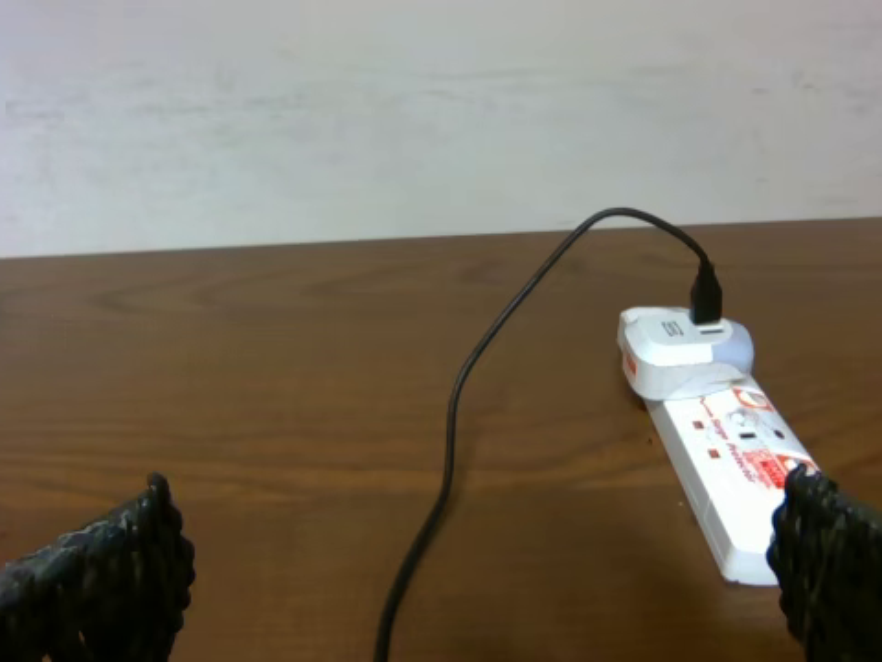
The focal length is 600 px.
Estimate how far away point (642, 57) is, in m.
0.532
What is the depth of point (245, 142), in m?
0.559
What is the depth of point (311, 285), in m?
0.534
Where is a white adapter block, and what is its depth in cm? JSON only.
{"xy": [735, 449], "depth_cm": 29.8}
